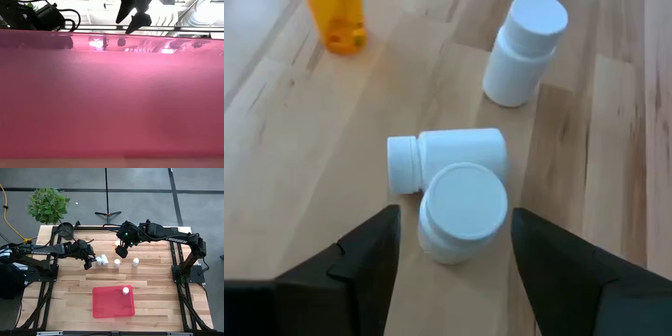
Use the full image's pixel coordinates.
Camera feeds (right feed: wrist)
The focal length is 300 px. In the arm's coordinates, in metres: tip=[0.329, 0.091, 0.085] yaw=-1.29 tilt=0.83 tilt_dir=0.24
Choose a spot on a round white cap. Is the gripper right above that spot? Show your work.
Round white cap: pixel (457, 212)
Spot straight below the gripper: (456, 236)
Offset right in the picture ≈ 0.001 m
Offset up in the picture ≈ 0.009 m
Picture right, in the arm's axes = (cos(yaw), sin(yaw)) = (cos(-1.29), sin(-1.29)) = (0.277, -0.961)
Picture up, in the arm's axes = (-sin(yaw), cos(yaw)) = (0.961, 0.277)
Move = offset right * picture right + offset up * picture up = 0.001 * (0.277, -0.961) + 0.009 * (0.961, 0.277) = (0.009, 0.002) m
Goal = tip + move = (0.329, 0.091) + (0.009, 0.002) = (0.338, 0.093) m
Distance to move = sqrt(0.009^2 + 0.002^2) = 0.009 m
Lined up (within 0.02 m)? 0.009 < 0.02, so yes
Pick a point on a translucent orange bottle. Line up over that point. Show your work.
Translucent orange bottle: pixel (340, 23)
Spot straight below the gripper: (456, 236)
Offset right in the picture ≈ -0.077 m
Offset up in the picture ≈ 0.168 m
Picture right, in the arm's axes = (cos(yaw), sin(yaw)) = (cos(-1.29), sin(-1.29)) = (0.277, -0.961)
Picture up, in the arm's axes = (-sin(yaw), cos(yaw)) = (0.961, 0.277)
Move = offset right * picture right + offset up * picture up = -0.077 * (0.277, -0.961) + 0.168 * (0.961, 0.277) = (0.140, 0.121) m
Goal = tip + move = (0.329, 0.091) + (0.140, 0.121) = (0.469, 0.212) m
Distance to move = sqrt(0.140^2 + 0.121^2) = 0.185 m
Lined up already (within 0.02 m)? 0.185 >= 0.02, so no
